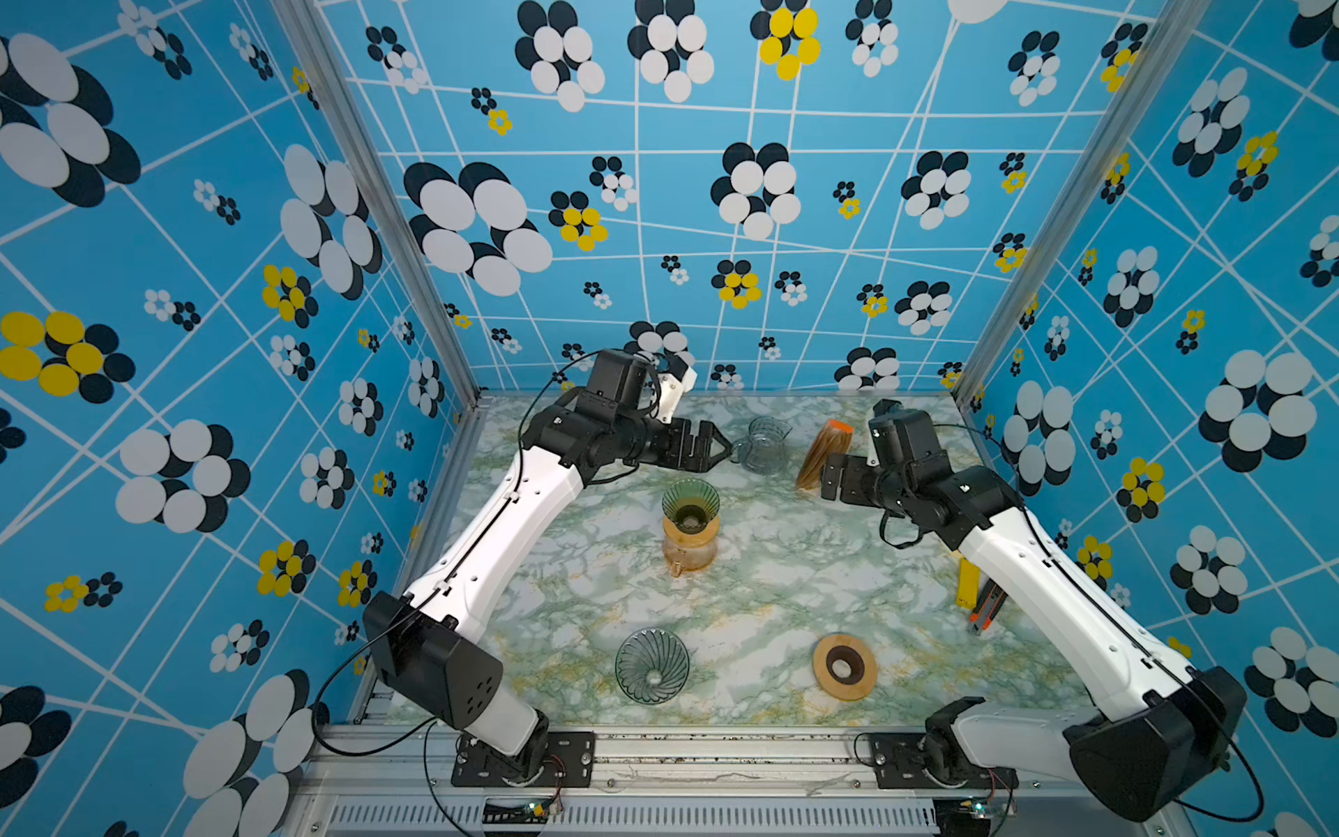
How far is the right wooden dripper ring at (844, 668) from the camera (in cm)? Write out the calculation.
Endpoints: (812, 668), (876, 668)
Actual span ≈ 10.0 cm
Apparent span = 876 − 812 = 64 px
Focal length ≈ 510 px
Distance = focal length × actual span ÷ apparent span = 510 × 10.0 ÷ 64 = 79.7 cm
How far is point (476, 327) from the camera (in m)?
1.128
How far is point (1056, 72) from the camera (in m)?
0.765
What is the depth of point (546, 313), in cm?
110.3
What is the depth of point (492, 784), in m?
0.732
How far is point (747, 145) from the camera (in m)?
0.851
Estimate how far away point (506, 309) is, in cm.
109.2
